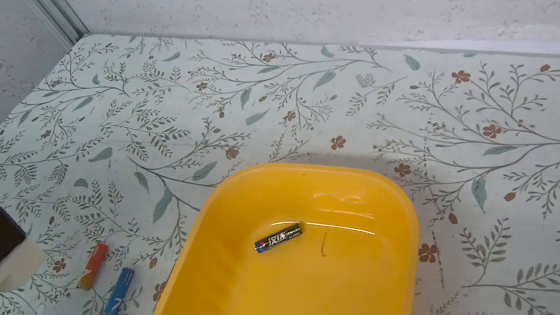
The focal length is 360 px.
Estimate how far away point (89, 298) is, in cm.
34.1
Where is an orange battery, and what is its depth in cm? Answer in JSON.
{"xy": [100, 252], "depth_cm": 35.7}
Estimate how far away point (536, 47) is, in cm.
38.2
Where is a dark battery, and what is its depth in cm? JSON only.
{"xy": [289, 233], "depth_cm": 31.7}
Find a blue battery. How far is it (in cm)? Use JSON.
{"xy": [114, 306], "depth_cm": 32.3}
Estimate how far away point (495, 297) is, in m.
0.267
